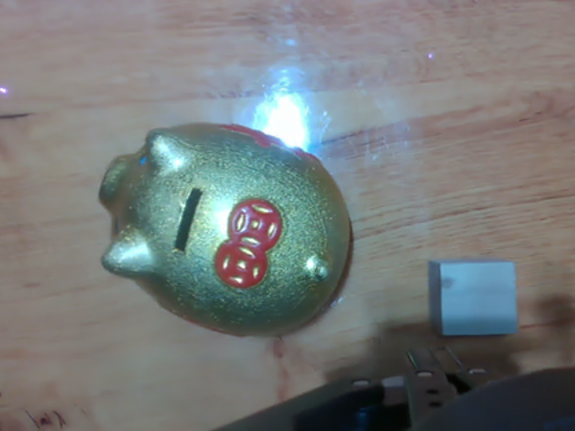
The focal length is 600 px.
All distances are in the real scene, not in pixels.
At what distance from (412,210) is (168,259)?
196mm

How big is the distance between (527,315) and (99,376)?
32.7cm

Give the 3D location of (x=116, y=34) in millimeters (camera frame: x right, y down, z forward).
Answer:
(-127, -135, 463)

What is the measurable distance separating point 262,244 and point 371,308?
15.2 centimetres

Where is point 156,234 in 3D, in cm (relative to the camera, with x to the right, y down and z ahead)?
(-7.3, 1.1, 34.5)

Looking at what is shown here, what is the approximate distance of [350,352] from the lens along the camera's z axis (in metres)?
0.454

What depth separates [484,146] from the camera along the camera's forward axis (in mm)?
447

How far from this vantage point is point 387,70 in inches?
17.77

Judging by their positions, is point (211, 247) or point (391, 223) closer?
point (211, 247)

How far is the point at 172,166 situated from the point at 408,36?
0.705 ft

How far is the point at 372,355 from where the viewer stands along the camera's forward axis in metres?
0.453

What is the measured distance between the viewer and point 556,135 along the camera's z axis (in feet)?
1.457

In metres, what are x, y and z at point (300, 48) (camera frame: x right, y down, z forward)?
(0.010, -0.125, 0.455)

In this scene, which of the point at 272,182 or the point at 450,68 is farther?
the point at 450,68

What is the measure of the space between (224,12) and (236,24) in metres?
0.013

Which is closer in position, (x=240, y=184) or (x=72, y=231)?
(x=240, y=184)

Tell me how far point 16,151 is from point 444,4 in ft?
1.111

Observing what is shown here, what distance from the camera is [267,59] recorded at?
457 millimetres

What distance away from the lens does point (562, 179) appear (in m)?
0.444

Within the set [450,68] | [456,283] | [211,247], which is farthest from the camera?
[450,68]

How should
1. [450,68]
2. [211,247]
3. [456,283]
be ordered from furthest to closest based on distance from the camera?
[450,68] → [456,283] → [211,247]

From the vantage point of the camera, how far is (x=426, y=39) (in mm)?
450

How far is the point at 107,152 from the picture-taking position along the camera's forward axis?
1.523 ft
